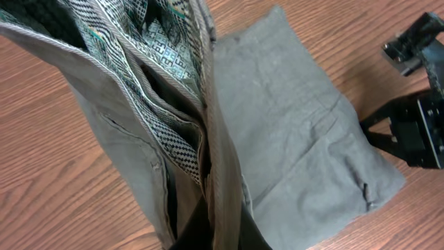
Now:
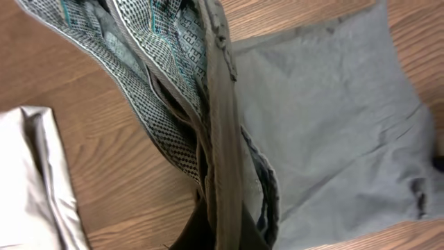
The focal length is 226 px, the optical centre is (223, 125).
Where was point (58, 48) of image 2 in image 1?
out of view
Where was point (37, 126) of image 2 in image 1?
out of view
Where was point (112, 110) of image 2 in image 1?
out of view
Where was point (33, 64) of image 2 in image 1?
out of view
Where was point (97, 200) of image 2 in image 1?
out of view
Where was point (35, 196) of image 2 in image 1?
out of view
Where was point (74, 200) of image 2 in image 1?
out of view
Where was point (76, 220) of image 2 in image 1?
out of view
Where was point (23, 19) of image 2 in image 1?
out of view
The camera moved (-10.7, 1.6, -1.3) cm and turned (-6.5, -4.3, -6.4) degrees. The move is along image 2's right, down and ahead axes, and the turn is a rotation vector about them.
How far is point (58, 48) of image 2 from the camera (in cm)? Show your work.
In image 1: out of view, so can't triangulate
Estimated depth ≈ 31.7 cm
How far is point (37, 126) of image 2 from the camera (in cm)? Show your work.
In image 1: out of view, so can't triangulate
Estimated depth ≈ 30.4 cm
